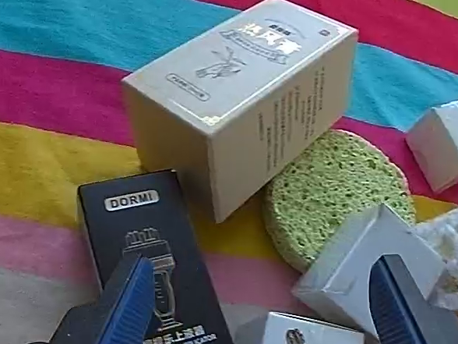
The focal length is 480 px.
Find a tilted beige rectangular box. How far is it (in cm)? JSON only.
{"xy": [243, 96], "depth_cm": 17.3}
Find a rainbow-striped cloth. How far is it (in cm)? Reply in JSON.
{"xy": [33, 33], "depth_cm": 23.0}
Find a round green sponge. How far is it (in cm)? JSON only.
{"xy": [330, 201], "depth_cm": 22.0}
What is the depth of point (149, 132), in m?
0.188
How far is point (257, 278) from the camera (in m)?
0.206
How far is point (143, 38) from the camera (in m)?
0.251
